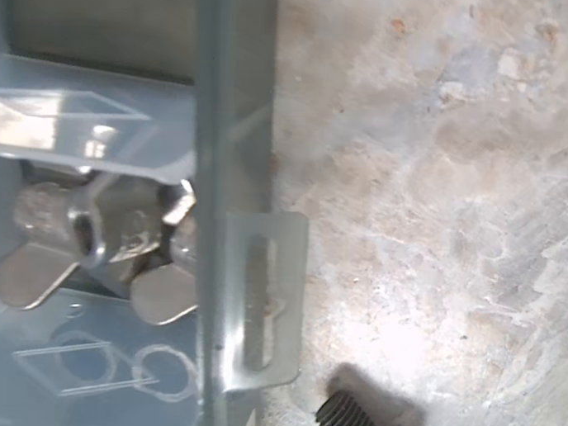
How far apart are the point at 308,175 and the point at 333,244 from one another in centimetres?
2.1

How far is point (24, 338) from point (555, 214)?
5.78 inches

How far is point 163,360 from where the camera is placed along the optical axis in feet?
0.546

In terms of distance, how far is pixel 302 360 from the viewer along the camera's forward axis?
188mm

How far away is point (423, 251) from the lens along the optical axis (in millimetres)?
161

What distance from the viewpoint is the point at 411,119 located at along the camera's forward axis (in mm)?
148

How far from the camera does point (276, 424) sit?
0.201 meters

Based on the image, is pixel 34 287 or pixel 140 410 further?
pixel 34 287

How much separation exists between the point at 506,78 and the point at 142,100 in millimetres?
92

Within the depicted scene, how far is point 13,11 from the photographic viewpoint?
0.169 metres

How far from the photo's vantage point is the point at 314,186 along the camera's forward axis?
0.538 feet

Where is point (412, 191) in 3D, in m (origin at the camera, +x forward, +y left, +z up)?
(0.155, -0.036, 0.005)

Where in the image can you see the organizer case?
[215,94]

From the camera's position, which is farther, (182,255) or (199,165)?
(182,255)

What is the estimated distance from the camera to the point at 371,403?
0.187 m

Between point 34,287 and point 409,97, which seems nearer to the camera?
point 409,97

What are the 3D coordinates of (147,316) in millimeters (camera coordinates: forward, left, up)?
(174, 35, -27)

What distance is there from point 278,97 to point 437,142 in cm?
4.5
